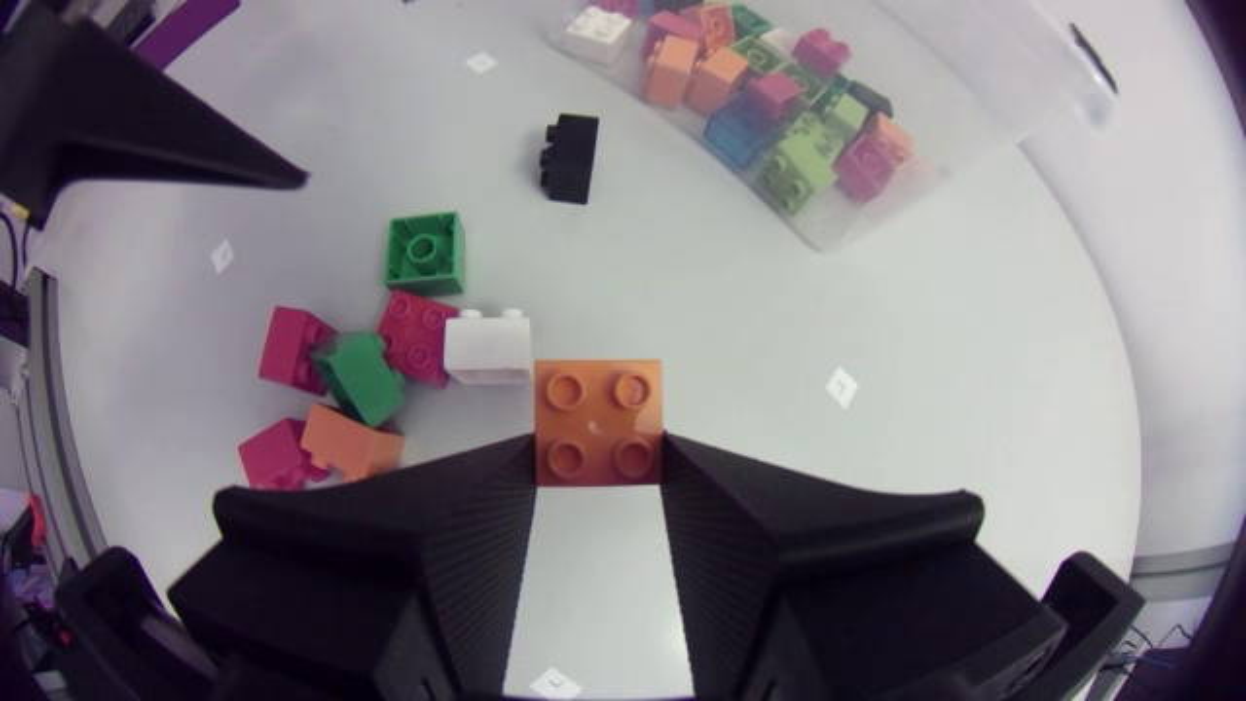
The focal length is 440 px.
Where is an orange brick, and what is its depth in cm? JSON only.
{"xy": [600, 419], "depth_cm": 10.3}
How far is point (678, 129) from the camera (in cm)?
23.3
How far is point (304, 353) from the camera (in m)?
0.149
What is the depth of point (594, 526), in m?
0.169
